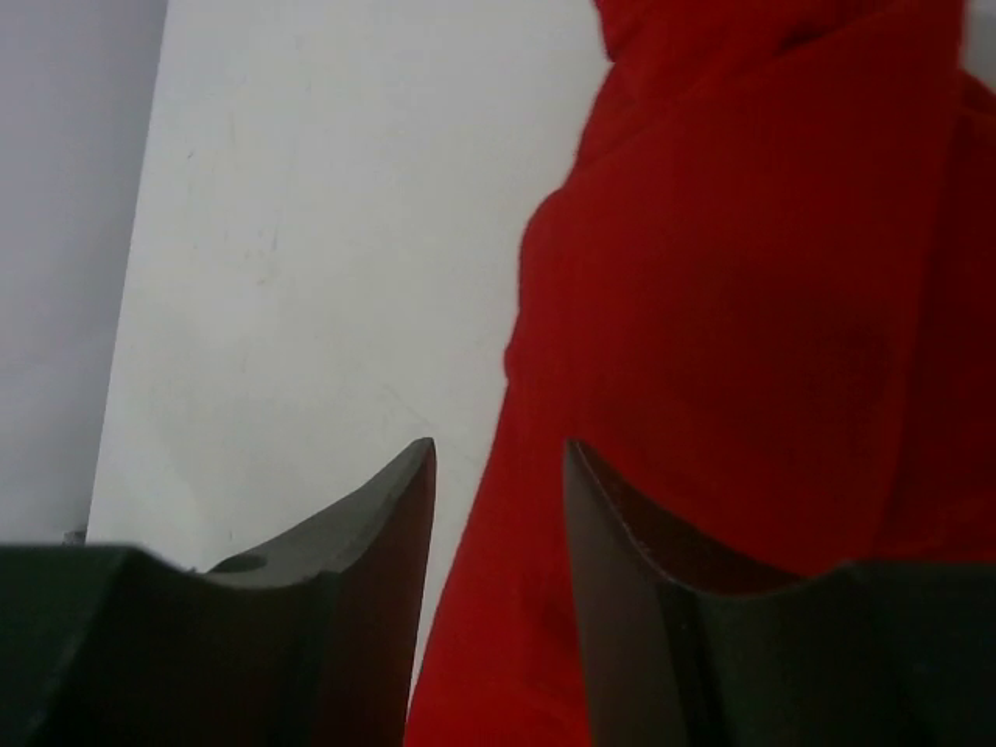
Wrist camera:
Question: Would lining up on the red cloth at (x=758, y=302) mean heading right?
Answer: Yes.

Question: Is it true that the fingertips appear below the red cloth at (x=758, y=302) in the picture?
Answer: Yes.

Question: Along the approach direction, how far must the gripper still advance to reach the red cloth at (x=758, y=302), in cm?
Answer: 3.1 cm.

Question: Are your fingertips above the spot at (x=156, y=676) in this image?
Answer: Yes.

